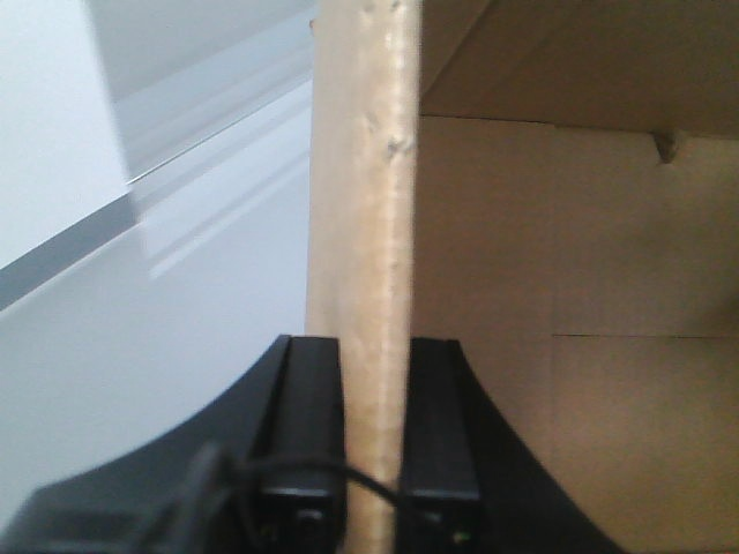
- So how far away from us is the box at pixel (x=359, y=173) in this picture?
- ~3.9in.
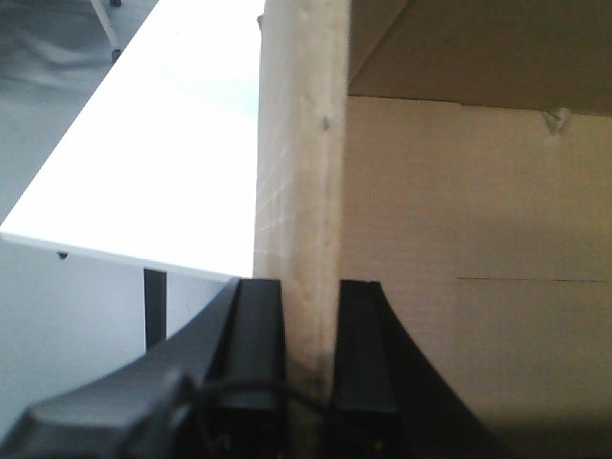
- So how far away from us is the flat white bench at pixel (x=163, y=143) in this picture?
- ~24.9in.
